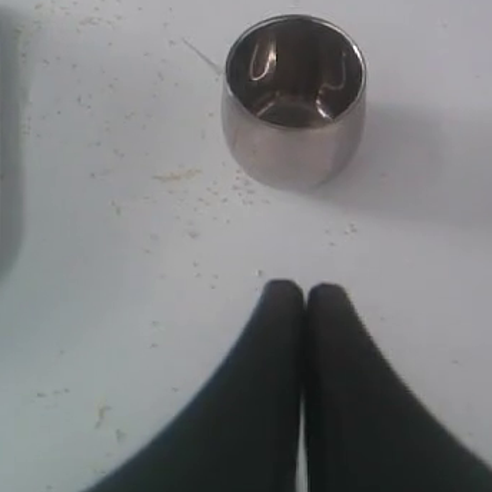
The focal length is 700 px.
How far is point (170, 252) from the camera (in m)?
0.372
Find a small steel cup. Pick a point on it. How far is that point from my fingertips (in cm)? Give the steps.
Where the fingertips would meet: at (306, 345), depth ≈ 12.0 cm
Small steel cup: at (293, 95), depth ≈ 39.5 cm
Forward = object depth − fingertip depth = 39.5 − 12.0 = 27.5 cm
Right of the fingertips ≈ -0.8 cm
Down from the fingertips ≈ -6.7 cm
Total distance = √(forward² + right² + down²) = √(27.5² + (-0.8)² + (-6.7)²) = 28.3 cm
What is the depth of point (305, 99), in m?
0.395
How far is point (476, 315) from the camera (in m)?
0.362
